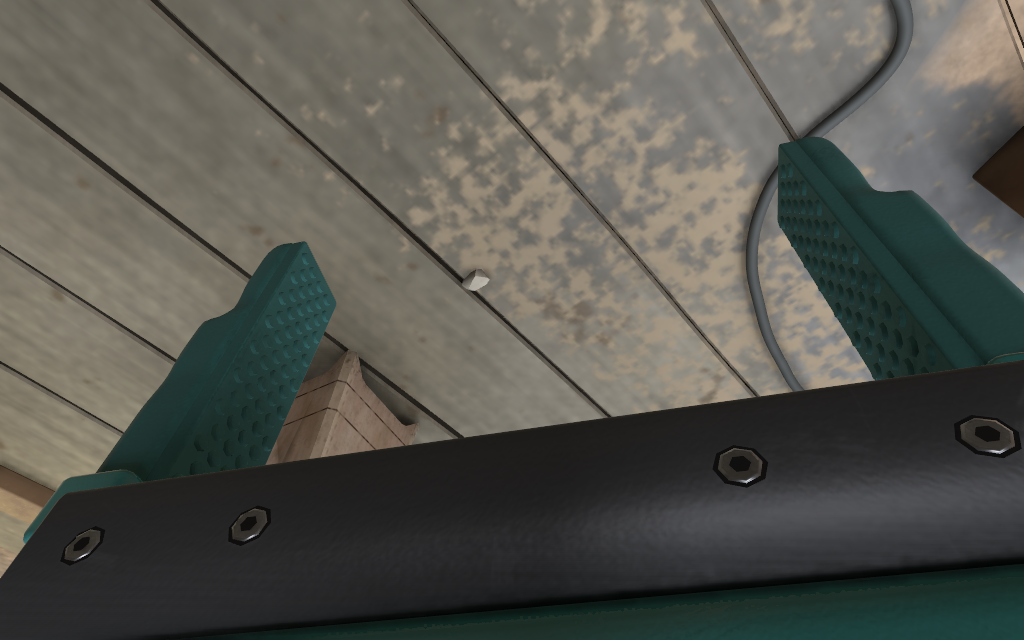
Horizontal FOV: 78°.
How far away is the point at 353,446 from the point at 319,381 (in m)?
0.058

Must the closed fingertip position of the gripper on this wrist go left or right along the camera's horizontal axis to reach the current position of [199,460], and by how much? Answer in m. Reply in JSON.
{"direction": "left", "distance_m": 0.058}

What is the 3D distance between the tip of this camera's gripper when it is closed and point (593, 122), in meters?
0.228

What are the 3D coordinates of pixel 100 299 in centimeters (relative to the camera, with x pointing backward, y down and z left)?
(-44.7, -1.5, 29.3)

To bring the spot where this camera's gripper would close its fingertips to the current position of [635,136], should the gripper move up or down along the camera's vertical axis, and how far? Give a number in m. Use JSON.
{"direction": "up", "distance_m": 0.084}

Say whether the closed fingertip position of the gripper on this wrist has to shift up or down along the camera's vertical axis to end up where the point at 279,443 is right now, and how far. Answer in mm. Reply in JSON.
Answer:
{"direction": "down", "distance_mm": 105}

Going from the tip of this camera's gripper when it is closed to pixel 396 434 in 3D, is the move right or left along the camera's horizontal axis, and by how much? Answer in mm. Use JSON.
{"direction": "left", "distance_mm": 94}

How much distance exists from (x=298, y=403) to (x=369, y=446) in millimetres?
60

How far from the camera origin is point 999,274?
88 millimetres

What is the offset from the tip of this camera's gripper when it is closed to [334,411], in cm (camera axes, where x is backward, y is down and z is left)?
(-27.6, 8.4, 12.6)

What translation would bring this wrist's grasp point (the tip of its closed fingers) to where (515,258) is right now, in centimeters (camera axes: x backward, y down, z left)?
(-26.2, -1.9, 0.3)

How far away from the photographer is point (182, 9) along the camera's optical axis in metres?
0.329

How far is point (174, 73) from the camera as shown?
34.9cm

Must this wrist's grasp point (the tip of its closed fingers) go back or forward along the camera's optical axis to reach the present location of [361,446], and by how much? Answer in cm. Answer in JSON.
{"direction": "forward", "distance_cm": 28.8}

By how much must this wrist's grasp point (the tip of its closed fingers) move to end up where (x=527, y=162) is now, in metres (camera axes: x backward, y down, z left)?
(-0.221, -0.072, -0.004)

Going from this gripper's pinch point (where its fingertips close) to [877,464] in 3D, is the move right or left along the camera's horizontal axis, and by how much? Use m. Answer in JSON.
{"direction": "right", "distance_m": 0.026}

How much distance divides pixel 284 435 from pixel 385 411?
0.249ft

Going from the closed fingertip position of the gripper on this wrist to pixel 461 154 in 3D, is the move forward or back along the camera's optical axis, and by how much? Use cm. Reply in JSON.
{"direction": "forward", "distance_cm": 22.0}

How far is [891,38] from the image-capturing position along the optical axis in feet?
1.064

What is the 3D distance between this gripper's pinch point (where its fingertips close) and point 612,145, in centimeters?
23.4
